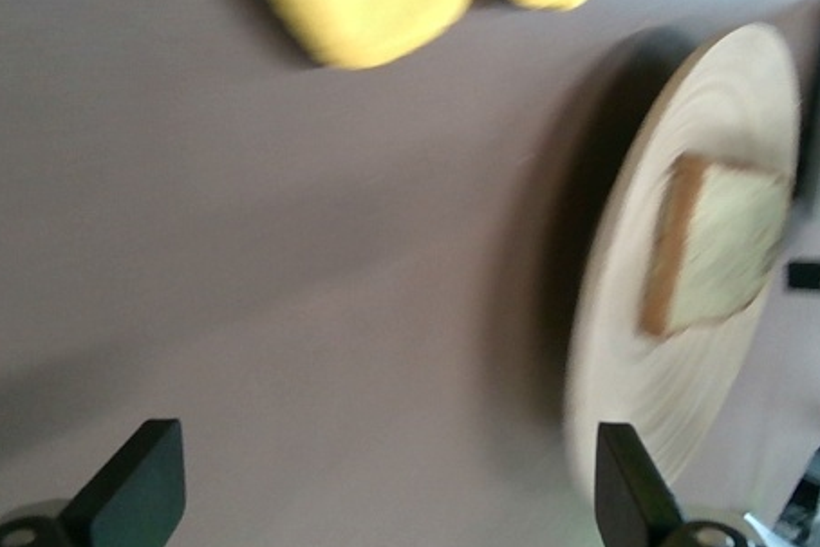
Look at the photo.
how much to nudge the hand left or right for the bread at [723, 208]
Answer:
200 mm right
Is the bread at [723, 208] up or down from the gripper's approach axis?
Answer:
up
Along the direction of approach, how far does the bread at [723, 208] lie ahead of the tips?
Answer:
299 mm
